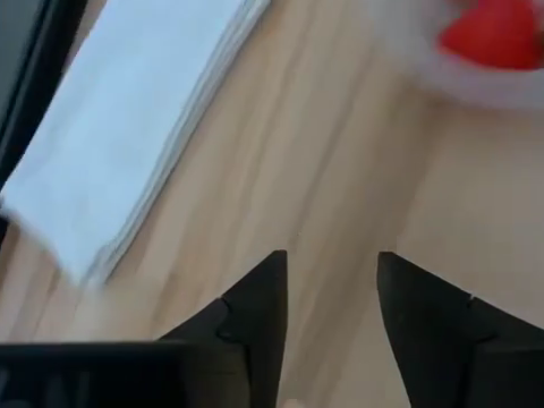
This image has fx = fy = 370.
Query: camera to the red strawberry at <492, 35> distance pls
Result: Roughly 15.0 centimetres from the viewpoint.
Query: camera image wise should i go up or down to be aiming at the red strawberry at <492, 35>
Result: Up in the wrist-cam view.
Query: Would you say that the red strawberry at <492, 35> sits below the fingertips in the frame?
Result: No.
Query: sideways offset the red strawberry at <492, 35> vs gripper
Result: I'd say 6.9 centimetres to the right.
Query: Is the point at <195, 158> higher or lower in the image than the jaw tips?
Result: The point at <195, 158> is higher in the image.
